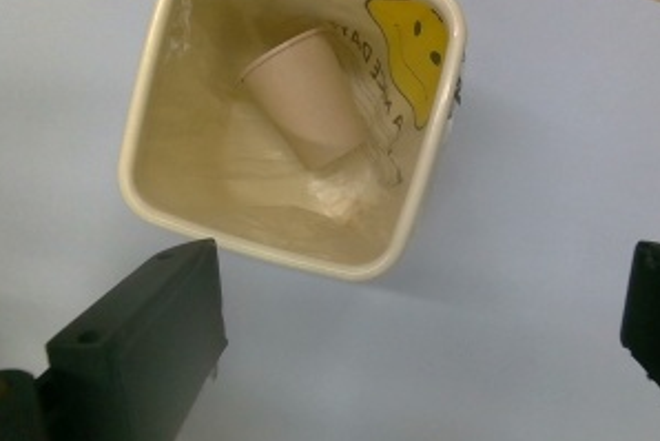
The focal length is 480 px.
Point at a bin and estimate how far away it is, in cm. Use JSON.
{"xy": [275, 233], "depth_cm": 28.1}
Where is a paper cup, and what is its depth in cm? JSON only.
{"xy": [304, 91], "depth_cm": 32.1}
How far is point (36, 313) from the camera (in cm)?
40.3
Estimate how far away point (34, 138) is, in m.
0.388
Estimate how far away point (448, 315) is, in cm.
40.3
